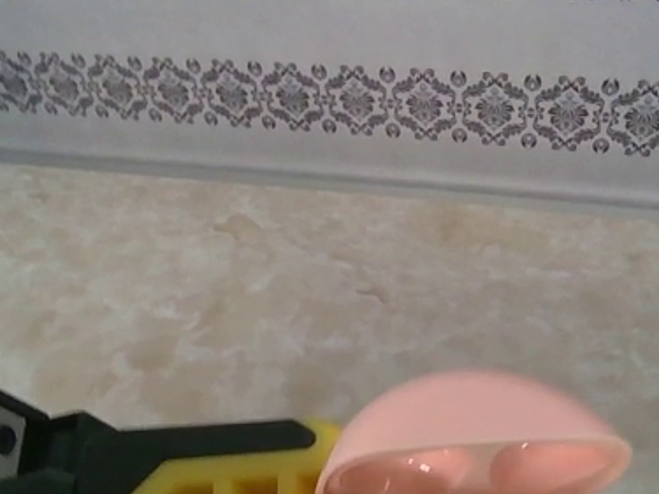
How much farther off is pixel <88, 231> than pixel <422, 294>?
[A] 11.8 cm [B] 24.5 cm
A

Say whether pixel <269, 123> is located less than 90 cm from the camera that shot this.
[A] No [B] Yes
B

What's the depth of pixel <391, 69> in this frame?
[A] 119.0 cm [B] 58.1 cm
B

